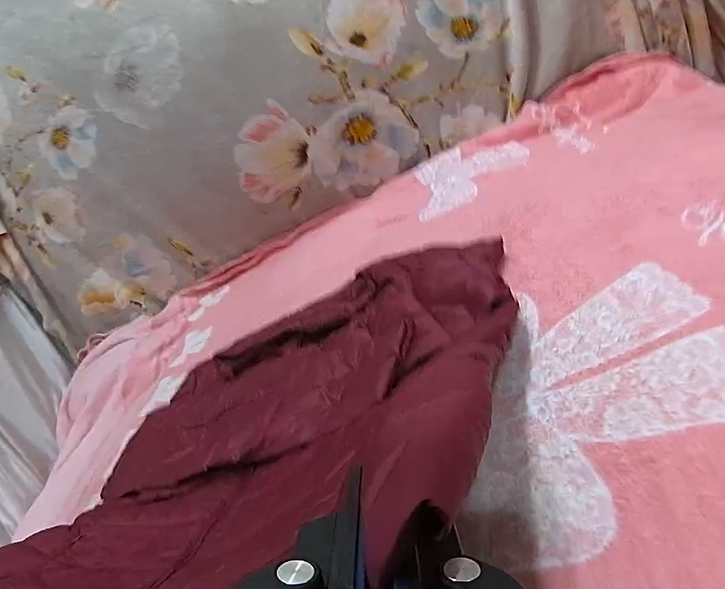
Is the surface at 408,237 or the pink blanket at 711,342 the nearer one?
pink blanket at 711,342

